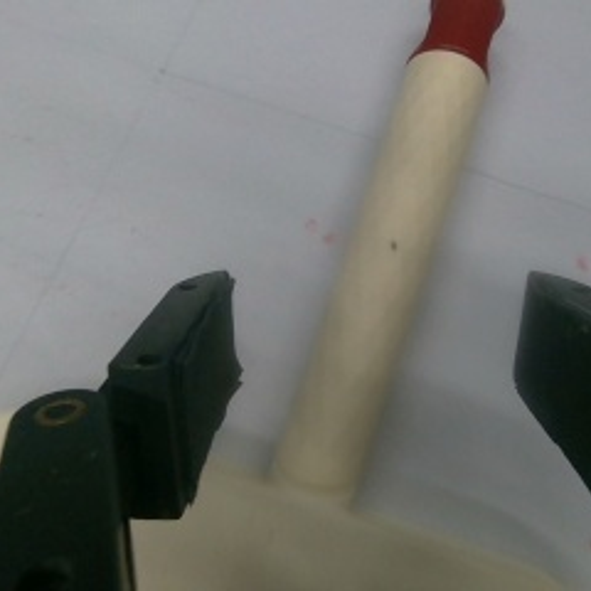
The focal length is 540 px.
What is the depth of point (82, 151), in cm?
15.6
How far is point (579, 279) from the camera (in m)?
0.149
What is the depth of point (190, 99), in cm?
16.2
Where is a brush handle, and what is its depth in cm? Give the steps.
Position in the image: (321, 451)
Opposite edges: (355, 229), (432, 255)
Apparent size = √((432 - 355)² + (255 - 229)²) = 81 px
Actual size ≈ 2.1 cm
Depth = focal length × actual size / apparent size = 540 × 2.1 / 81 = 14.0 cm
